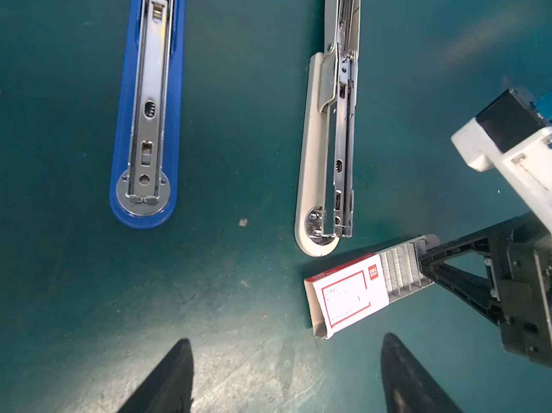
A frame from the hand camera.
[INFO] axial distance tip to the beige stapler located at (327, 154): 0.138 m
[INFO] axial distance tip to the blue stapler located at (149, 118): 0.090 m
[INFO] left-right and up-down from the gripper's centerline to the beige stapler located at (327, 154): 0.034 m right and 0.005 m up
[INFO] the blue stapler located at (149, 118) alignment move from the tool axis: 0.072 m left and 0.045 m up
